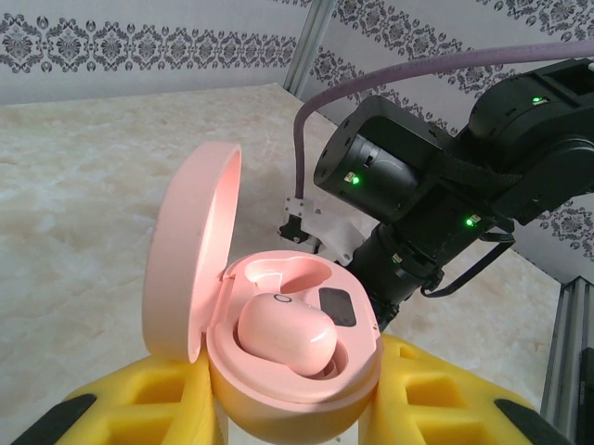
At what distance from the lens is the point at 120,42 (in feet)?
1.76

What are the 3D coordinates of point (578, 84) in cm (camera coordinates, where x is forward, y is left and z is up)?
(21.0, -16.8, 8.2)

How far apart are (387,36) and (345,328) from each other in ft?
2.61

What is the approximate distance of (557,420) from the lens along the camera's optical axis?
400 mm

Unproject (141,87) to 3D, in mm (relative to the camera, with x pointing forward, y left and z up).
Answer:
(610, 251, 232)

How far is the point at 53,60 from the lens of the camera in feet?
1.60

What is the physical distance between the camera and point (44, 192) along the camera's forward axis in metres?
0.38

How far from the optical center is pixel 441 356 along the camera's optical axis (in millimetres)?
406

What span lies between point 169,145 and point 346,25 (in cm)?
50.7

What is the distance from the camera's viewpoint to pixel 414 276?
27.1cm

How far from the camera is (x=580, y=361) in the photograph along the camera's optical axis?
0.49 m

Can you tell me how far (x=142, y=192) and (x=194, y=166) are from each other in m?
0.40

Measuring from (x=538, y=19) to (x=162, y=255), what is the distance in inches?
29.75

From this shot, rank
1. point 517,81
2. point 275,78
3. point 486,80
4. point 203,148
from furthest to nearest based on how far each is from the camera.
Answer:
point 275,78
point 486,80
point 517,81
point 203,148

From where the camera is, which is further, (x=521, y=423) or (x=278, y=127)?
(x=278, y=127)

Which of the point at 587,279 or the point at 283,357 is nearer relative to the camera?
the point at 283,357

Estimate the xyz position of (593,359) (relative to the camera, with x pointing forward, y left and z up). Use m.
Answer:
(0.485, -0.407, -0.180)

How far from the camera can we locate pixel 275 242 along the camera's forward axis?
1.478 feet

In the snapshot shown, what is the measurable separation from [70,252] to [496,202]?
355 millimetres

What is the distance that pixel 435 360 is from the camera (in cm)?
7.4

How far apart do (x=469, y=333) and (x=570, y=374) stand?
14.5 cm

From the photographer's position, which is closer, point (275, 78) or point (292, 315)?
point (292, 315)

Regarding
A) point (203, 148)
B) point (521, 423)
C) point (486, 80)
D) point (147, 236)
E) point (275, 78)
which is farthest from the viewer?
point (275, 78)
